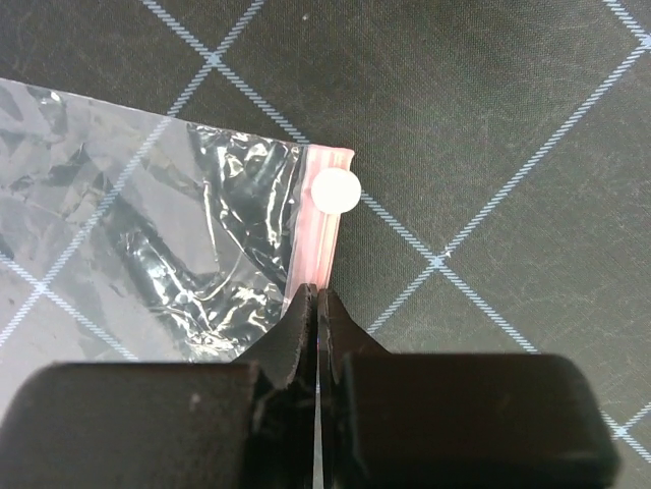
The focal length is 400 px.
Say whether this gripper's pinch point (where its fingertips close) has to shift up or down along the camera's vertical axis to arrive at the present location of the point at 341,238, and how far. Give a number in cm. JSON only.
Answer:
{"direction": "up", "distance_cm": 2.1}

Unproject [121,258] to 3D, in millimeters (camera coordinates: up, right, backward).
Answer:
(-4, -78, -150)

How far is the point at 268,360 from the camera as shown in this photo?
0.082 metres

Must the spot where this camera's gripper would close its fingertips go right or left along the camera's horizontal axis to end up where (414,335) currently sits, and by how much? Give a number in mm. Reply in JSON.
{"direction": "right", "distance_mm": 38}

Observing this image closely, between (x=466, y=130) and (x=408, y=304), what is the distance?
0.220ft

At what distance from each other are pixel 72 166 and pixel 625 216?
0.672ft

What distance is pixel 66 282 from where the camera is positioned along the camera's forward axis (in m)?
0.152

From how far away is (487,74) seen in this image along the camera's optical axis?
13.8 cm

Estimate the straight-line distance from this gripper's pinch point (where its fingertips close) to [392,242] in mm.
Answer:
34

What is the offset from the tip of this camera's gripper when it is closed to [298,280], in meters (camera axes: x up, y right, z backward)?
(0.005, -0.007, -0.005)

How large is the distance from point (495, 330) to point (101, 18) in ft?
0.598

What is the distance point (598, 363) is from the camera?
159mm

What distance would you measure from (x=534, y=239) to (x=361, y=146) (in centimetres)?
7.4

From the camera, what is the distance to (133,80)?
0.455 feet

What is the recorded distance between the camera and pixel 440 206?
0.147m

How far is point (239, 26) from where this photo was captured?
0.444ft

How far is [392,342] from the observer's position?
15.7 centimetres

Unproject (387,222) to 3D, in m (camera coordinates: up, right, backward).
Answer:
(0.009, 0.022, -0.148)

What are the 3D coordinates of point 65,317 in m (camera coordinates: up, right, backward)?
(-0.028, -0.102, -0.155)

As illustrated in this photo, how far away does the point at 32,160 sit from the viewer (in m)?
0.144

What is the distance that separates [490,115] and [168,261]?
0.129 meters
